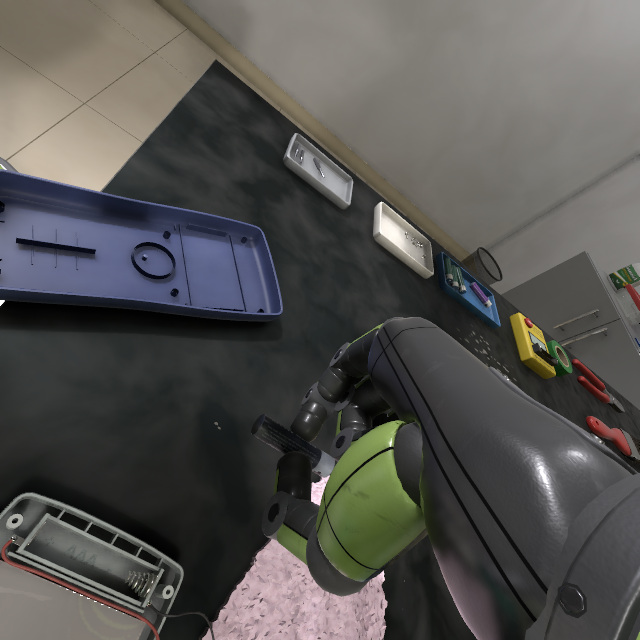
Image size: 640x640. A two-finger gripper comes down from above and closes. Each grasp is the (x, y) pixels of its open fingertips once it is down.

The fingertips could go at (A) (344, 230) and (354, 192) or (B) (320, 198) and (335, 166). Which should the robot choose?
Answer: B

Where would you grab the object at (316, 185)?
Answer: [[278, 140], [330, 184]]

